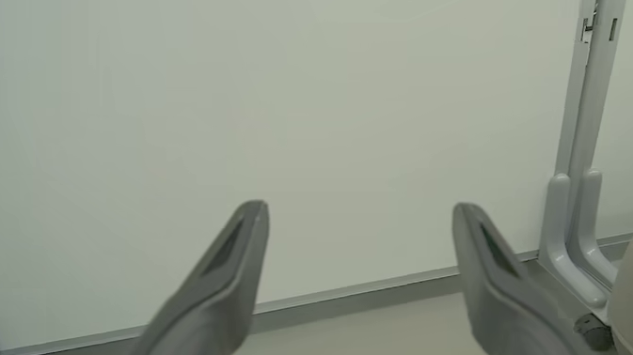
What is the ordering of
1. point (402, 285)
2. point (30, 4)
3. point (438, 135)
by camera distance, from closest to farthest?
point (30, 4), point (438, 135), point (402, 285)

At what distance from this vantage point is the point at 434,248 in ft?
2.520

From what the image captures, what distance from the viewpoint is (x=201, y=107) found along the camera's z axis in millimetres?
602

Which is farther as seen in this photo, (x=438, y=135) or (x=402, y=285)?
(x=402, y=285)

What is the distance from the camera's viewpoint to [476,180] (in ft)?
2.390

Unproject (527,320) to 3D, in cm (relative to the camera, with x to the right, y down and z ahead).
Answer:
(3.7, 2.5, 7.7)

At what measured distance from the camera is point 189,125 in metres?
0.608

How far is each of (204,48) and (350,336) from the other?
1.622 feet

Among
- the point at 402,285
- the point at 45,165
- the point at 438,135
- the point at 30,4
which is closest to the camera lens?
the point at 30,4

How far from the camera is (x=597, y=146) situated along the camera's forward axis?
0.743 metres

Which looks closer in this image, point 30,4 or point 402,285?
point 30,4

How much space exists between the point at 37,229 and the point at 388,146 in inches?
19.25

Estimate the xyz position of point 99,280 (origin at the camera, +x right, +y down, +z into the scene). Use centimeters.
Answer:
(-30.7, 14.7, 66.9)

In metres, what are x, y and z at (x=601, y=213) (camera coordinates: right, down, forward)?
(0.519, 0.066, 0.802)

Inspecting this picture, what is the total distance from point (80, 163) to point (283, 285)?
33.9 cm

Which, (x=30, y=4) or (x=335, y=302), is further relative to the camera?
(x=335, y=302)

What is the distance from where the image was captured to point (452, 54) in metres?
0.638

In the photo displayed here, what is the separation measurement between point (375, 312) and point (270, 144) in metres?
0.366

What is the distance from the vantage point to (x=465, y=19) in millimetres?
621

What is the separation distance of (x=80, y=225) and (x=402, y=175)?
1.493 ft

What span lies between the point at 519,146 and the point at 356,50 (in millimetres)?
315

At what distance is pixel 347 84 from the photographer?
24.71 inches

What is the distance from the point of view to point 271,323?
798mm
